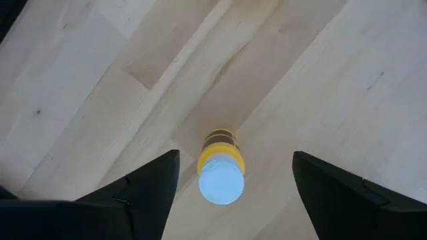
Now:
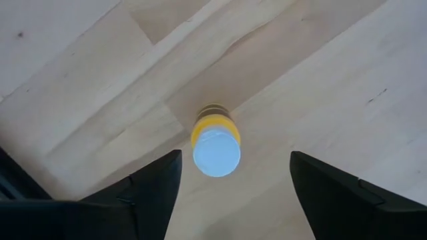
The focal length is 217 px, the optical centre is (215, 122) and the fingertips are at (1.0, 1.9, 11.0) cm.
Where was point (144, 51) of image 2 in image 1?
[142, 98]
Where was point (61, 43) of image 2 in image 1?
[71, 110]
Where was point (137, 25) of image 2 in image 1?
[131, 77]
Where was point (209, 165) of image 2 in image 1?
[216, 194]
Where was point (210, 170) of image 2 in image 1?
[218, 199]
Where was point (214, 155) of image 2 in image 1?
[218, 185]
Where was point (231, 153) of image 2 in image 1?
[235, 179]
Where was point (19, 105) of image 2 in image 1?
[47, 172]
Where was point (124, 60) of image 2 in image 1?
[126, 110]
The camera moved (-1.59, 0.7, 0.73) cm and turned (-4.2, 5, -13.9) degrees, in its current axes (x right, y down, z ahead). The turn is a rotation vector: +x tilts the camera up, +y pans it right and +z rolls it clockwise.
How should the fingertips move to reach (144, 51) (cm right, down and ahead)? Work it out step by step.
Match in image 1: (142, 98)
Lens distortion: small
Without the rotation = (142, 98) rotated by (4.2, -5, 13.9) degrees = (130, 61)
Disparity in x = 130 - 144 = -14 px
Pixels from centre = 130 - 215 = -85 px
Depth = (focal length * move right - pixels from centre * move ahead) / disparity = (217 * (-1.59) - (-85) * 0.73) / (-14) = (-345.03 - (-62.05)) / (-14) = -282.98 / (-14) = 20.2 cm
Right of the camera = (x - centre x) * depth / focal length = (144 - 215) * 20.2 / 217 = -6.6 cm
Down from the camera = (y - centre y) * depth / focal length = (51 - 122) * 20.2 / 217 = -6.6 cm
Offset = (right, down, depth) - fingertips = (-6.6, -6.6, 20.2) - (1.0, 1.9, 11.0) = (-7.6, -8.5, 9.2) cm
If I closed now, would that point be between the fingertips? no
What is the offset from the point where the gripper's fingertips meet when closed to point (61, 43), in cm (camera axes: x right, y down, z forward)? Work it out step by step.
Match in image 1: (71, 110)
Lens distortion: small
Without the rotation = (71, 110) rotated by (4.2, -5, 13.9) degrees = (50, 53)
Disparity in x = 50 - 61 = -11 px
Pixels from centre = 50 - 215 = -165 px
Depth = (focal length * move right - pixels from centre * move ahead) / disparity = (217 * (-1.59) - (-165) * 0.73) / (-11) = (-345.03 - (-120.45)) / (-11) = -224.58 / (-11) = 20.4 cm
Right of the camera ~ -14.7 cm
Down from the camera ~ -7.5 cm
Offset = (right, down, depth) - fingertips = (-14.7, -7.5, 20.4) - (1.0, 1.9, 11.0) = (-15.7, -9.4, 9.4) cm
If I closed now, would that point be between the fingertips? no
